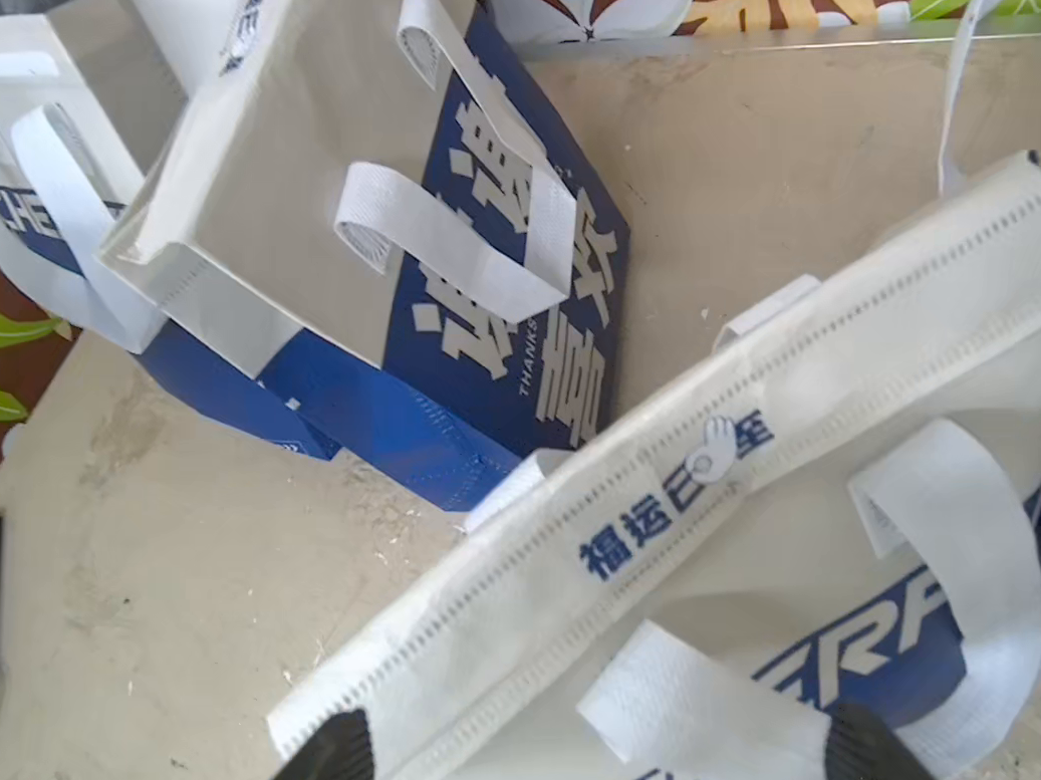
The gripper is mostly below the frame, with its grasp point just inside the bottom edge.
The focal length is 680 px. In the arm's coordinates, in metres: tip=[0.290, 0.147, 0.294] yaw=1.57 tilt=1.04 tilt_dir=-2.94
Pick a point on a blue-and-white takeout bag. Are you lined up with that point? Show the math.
Blue-and-white takeout bag: pixel (372, 226)
Where the gripper would land if it went straight down: (700, 770)
Error right in the image ≈ -0.103 m
Error up in the image ≈ 0.161 m
Image right, in the arm's axes = (cos(yaw), sin(yaw)) = (cos(1.57), sin(1.57)) = (0.001, 1.000)
Image up, in the arm's axes = (-sin(yaw), cos(yaw)) = (-1.000, 0.001)
Move = error right × image right + error up × image up = -0.103 × (0.001, 1.000) + 0.161 × (-1.000, 0.001) = (-0.161, -0.103) m
Goal = tip + move = (0.290, 0.147) + (-0.161, -0.103) = (0.129, 0.044) m
Distance to move = √((-0.161)² + (-0.103)²) = 0.191 m
Lined up (within 0.02 m)? 0.191 ≥ 0.02, so no
